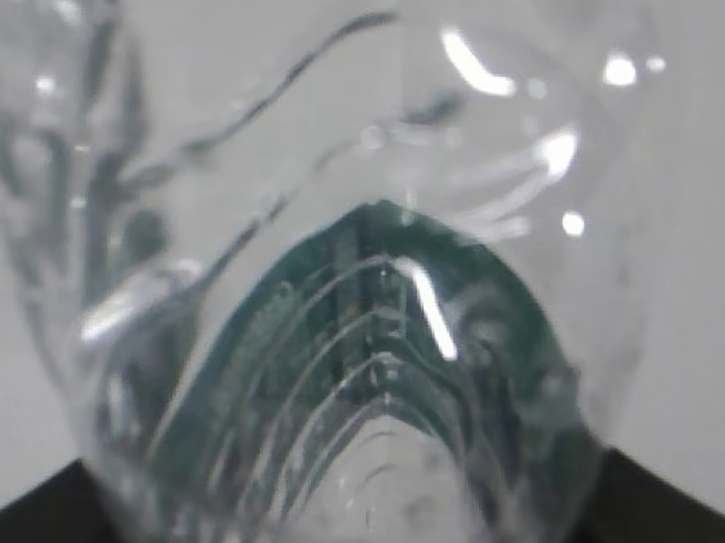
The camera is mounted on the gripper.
> Quick one: depth of the surface at [529, 77]? Roughly is fine.
13 inches.
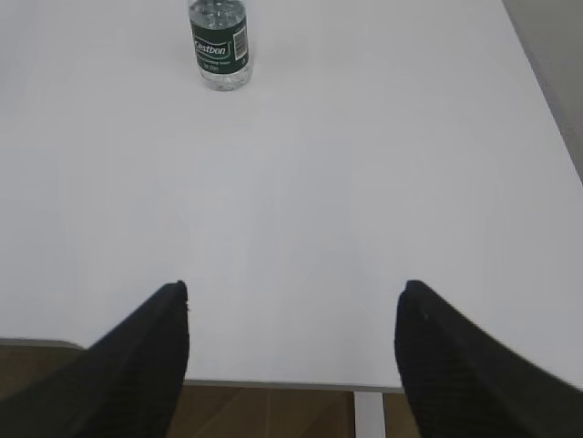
> Quick one: depth of the surface at [342, 124]? Roughly is fine.
19 inches.
